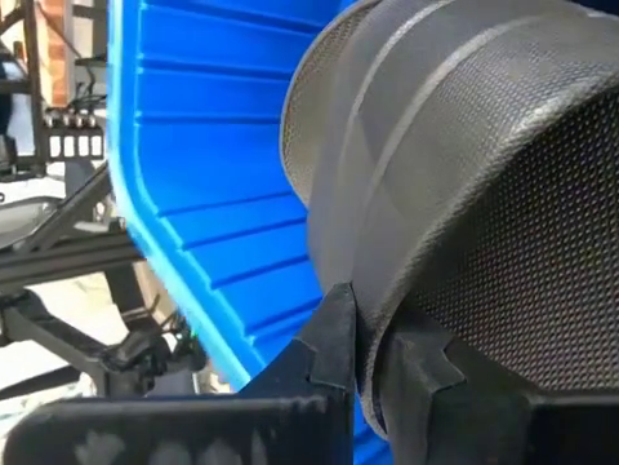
**Compute the depth of pixel x=302, y=240 in camera coordinates.
[A] 15.7 cm
[B] 24.2 cm**
[B]

**Tell me the distance between the camera and pixel x=75, y=297.
[A] 152.6 cm
[B] 295.0 cm
[C] 79.0 cm**
[B]

**How far from the camera would you say pixel x=5, y=184 is?
[A] 144.1 cm
[B] 80.7 cm**
[A]

**Find the distance between pixel x=268, y=357 and the camera.
[A] 8.3 cm
[B] 17.9 cm
[C] 84.9 cm
[D] 39.0 cm**
[B]

**Which of pixel x=472, y=417 and pixel x=174, y=84 is the camera farther from?
[A] pixel x=472, y=417
[B] pixel x=174, y=84**
[B]

**So how far away from us is pixel x=297, y=420 in this picture?
[A] 3.4 cm
[B] 1.3 cm
[C] 2.1 cm**
[A]

